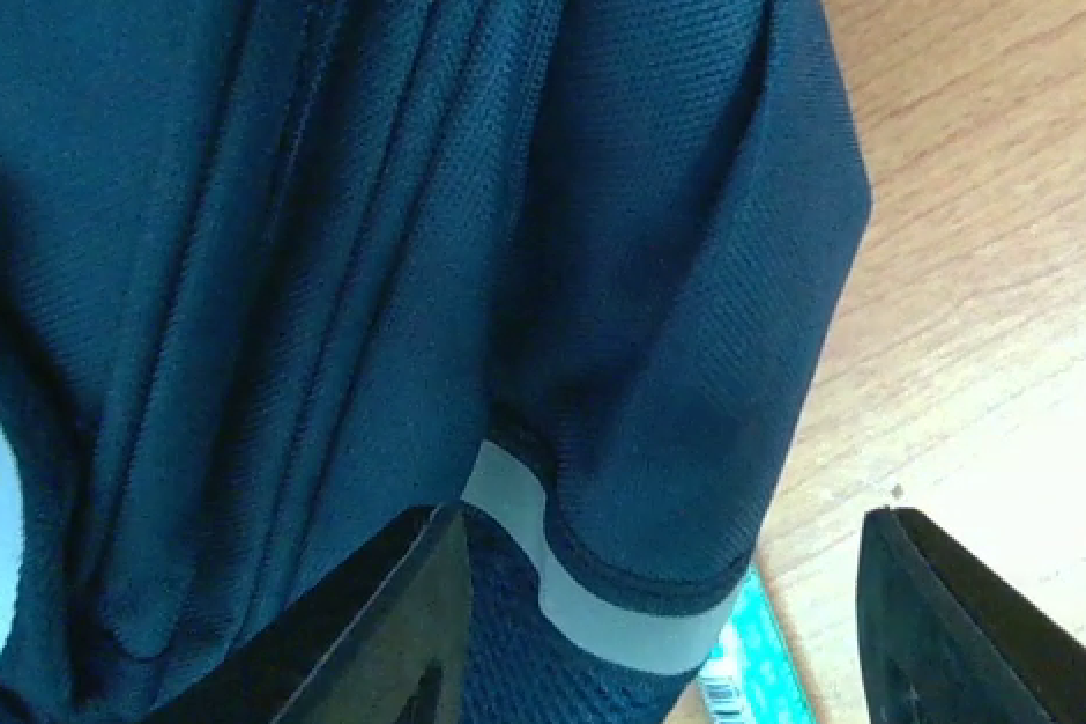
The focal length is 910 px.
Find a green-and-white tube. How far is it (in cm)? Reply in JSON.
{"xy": [752, 692], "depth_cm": 16.9}
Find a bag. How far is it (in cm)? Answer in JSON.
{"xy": [387, 105], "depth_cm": 9.6}
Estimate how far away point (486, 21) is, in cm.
9.2
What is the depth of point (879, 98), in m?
0.17
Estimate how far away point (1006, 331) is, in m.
0.18
